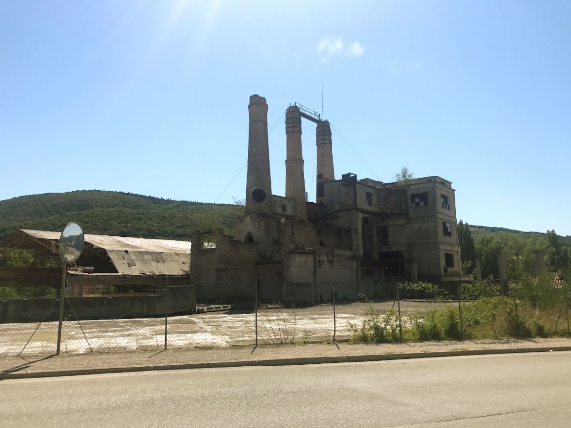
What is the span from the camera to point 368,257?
5297 cm

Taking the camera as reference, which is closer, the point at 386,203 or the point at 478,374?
the point at 478,374

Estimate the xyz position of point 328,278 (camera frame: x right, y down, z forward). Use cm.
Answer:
(399, 604, 4056)

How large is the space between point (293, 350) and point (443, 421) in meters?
5.95

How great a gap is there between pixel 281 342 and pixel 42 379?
6075 mm

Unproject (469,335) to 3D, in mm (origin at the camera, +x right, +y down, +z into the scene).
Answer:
(5705, 3755, 13516)

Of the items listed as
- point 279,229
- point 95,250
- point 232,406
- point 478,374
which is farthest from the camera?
point 279,229

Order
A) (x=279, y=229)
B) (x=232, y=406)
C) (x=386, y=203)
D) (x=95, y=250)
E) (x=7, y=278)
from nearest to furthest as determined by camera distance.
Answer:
1. (x=232, y=406)
2. (x=7, y=278)
3. (x=95, y=250)
4. (x=279, y=229)
5. (x=386, y=203)

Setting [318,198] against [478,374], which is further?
[318,198]

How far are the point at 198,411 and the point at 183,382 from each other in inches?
82.9

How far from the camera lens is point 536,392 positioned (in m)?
7.00

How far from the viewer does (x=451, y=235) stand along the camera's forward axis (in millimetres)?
54312

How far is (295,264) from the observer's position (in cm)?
3703

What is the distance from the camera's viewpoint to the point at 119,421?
5.51m

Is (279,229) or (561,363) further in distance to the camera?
(279,229)

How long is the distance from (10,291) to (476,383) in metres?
30.9

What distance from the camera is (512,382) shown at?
7.76 meters

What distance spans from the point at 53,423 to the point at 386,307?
92.9ft

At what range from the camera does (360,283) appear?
43.7 m

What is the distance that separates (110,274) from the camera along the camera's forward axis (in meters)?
30.0

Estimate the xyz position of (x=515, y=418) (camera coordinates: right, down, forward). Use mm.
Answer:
(2941, 2616, 5590)

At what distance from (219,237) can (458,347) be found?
94.1 ft

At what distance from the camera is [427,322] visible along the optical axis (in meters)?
14.2
